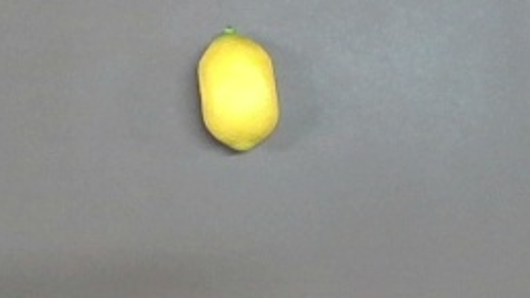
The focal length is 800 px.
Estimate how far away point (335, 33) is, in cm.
63.1
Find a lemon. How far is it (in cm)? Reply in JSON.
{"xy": [237, 81], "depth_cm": 58.8}
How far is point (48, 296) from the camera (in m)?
0.66
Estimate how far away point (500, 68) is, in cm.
63.0
